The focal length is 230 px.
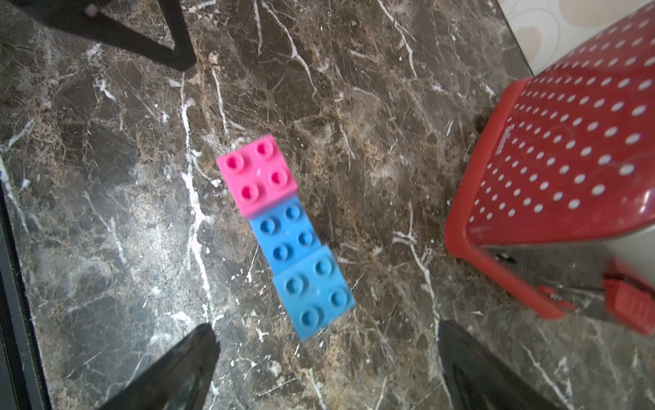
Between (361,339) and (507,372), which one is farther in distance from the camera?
(361,339)

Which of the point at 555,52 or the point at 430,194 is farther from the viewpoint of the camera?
the point at 555,52

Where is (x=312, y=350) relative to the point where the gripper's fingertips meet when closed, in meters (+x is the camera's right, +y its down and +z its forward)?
(-0.016, 0.099, 0.157)

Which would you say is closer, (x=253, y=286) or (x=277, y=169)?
(x=277, y=169)

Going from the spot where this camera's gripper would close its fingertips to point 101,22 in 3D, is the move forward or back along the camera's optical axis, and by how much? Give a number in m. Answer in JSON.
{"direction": "forward", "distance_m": 0.024}

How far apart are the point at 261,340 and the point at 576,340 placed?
41.7 centimetres

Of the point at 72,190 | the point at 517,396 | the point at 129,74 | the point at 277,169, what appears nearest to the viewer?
the point at 517,396

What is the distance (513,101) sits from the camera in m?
0.310

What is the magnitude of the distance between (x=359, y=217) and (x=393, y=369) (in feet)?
0.548

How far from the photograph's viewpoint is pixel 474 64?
359 millimetres

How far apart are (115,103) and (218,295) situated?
0.232 m

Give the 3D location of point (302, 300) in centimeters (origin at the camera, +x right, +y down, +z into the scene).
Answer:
(-1.2, 4.4, 11.1)

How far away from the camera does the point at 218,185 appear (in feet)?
0.865

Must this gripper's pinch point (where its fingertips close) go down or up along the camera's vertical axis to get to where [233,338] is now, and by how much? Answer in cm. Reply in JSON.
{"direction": "down", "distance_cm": 8.1}

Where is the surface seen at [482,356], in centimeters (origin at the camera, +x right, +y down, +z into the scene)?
(4.9, 4.5, 7.2)

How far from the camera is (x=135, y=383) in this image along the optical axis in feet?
0.212

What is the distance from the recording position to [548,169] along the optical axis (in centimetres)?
20.3

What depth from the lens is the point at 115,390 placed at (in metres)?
0.217

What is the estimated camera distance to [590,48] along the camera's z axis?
0.243m

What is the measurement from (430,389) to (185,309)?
28.7cm

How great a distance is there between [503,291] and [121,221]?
0.465m

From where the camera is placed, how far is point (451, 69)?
1.146 feet

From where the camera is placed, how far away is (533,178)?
213 mm

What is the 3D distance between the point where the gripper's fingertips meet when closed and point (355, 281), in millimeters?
184

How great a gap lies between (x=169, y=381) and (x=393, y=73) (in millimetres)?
373

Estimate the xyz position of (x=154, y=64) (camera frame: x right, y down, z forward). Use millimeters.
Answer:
(-205, -155, 273)

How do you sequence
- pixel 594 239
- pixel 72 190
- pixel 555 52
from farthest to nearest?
1. pixel 555 52
2. pixel 72 190
3. pixel 594 239
